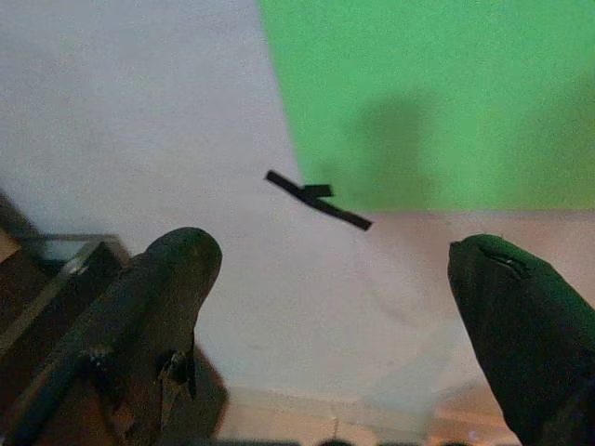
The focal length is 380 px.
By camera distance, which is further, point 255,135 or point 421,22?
point 255,135

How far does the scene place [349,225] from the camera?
16.27 inches

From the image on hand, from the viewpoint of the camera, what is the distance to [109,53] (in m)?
0.337

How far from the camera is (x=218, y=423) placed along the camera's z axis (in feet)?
2.726

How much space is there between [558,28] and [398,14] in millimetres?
104

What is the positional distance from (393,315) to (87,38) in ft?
1.514

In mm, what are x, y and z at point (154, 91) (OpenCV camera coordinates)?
(-137, -122, 353)

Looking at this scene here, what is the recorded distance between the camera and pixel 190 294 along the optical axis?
0.267ft

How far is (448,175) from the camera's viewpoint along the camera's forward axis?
34.0cm

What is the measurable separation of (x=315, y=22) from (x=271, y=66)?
5.1 centimetres

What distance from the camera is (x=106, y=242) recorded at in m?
0.549

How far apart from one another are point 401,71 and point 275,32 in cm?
10.1

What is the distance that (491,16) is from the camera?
252 millimetres

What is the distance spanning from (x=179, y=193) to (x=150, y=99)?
116mm

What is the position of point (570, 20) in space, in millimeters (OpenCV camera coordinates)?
(174, -130, 244)

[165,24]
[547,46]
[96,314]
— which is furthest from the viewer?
[165,24]

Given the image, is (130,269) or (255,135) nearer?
(130,269)

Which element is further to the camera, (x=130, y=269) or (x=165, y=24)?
(x=165, y=24)

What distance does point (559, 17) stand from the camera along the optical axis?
24.4cm

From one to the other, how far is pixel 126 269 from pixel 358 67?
0.870 feet

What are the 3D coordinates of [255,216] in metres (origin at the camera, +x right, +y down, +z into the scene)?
(-0.052, -0.006, 0.437)

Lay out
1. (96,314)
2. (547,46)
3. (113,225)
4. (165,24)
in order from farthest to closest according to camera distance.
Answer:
1. (113,225)
2. (165,24)
3. (547,46)
4. (96,314)

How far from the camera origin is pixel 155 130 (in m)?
0.384
